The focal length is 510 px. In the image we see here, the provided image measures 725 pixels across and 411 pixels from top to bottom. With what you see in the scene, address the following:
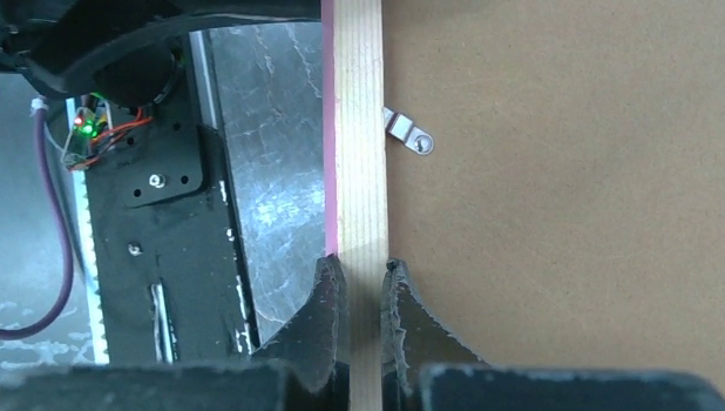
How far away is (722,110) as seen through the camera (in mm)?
207

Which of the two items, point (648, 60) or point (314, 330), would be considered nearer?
point (314, 330)

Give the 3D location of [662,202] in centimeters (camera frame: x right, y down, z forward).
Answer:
(11.9, -0.1, 19.8)

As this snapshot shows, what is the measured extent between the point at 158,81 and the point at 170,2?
0.21 m

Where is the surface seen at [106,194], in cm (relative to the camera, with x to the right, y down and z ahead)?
(-19.3, -0.8, 38.6)

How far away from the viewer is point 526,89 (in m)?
0.19

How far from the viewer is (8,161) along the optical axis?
41.7 cm

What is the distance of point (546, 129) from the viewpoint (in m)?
0.19

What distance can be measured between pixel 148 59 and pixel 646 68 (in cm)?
29.6

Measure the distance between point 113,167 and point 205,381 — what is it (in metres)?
0.39

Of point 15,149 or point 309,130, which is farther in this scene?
point 15,149

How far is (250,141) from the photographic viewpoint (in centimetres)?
36.5

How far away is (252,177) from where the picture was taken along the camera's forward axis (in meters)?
0.36

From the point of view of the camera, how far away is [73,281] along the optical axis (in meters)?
0.39

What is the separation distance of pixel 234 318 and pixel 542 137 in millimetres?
250

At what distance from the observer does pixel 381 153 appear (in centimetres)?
14.4

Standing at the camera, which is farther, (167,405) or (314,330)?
(314,330)
